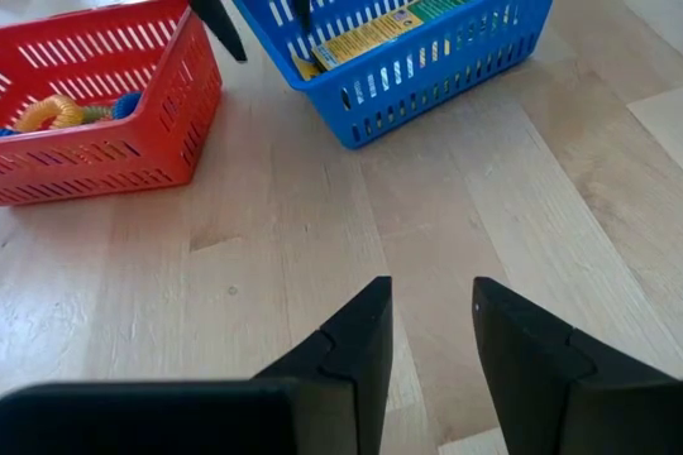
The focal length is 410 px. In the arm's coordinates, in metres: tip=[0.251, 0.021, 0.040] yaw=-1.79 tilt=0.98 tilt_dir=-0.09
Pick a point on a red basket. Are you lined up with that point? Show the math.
Red basket: pixel (104, 52)
Spot straight below the gripper: (456, 360)
Error right in the image ~ -0.208 m
Error up in the image ~ 0.192 m
Image right, in the arm's axes = (cos(yaw), sin(yaw)) = (cos(-1.79), sin(-1.79)) = (-0.217, -0.976)
Image up, in the arm's axes = (-sin(yaw), cos(yaw)) = (0.976, -0.217)
Move = error right * image right + error up * image up = -0.208 * (-0.217, -0.976) + 0.192 * (0.976, -0.217) = (0.233, 0.161) m
Target = tip + move = (0.251, 0.021) + (0.233, 0.161) = (0.484, 0.182) m
Length of the move = sqrt(0.233**2 + 0.161**2) = 0.283 m
Lined up (within 0.02 m)? 0.283 >= 0.02, so no
